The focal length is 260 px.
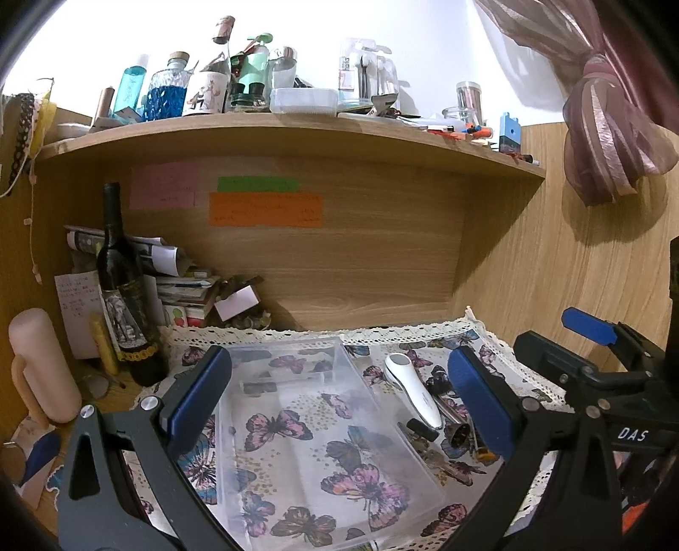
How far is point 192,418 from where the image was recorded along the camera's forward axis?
0.065 metres

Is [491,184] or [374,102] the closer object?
[374,102]

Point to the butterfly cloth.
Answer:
(441, 481)

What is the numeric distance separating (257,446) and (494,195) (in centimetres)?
55.5

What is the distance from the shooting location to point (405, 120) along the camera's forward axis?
25.6 cm

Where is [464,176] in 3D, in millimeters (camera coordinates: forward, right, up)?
(493, 270, 211)

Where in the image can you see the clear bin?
(323, 428)

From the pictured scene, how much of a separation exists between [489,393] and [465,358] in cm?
2.1

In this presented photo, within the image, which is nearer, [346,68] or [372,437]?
[372,437]

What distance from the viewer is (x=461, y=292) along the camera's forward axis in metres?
0.541

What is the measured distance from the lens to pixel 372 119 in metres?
0.235

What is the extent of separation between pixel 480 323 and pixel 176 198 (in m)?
0.626

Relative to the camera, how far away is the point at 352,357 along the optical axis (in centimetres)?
42.7

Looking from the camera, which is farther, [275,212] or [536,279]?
[275,212]

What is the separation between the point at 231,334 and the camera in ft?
1.246

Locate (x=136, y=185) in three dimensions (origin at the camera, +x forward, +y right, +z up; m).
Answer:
(0.362, -0.384, 0.166)

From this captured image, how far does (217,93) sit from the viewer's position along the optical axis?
21.8 centimetres

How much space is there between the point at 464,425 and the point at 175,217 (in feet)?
1.866

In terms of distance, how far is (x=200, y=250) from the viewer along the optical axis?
433 millimetres
